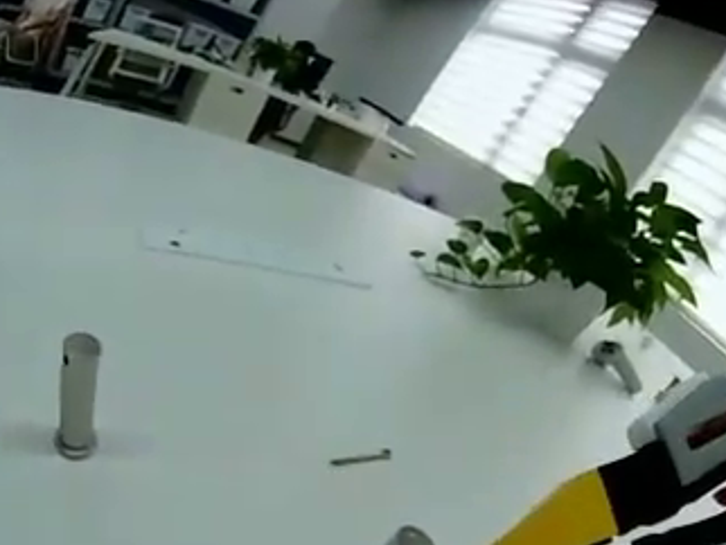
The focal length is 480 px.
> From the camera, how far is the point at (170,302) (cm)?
About 37.0 cm.
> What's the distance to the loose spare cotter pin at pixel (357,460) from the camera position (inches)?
Roughly 11.9 in from the viewpoint.
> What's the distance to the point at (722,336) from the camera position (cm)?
The depth is 185.5 cm.
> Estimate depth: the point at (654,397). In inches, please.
Depth: 33.3 in.
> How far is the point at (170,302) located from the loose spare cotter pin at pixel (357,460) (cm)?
19.8 cm
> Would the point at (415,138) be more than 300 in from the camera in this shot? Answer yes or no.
No.
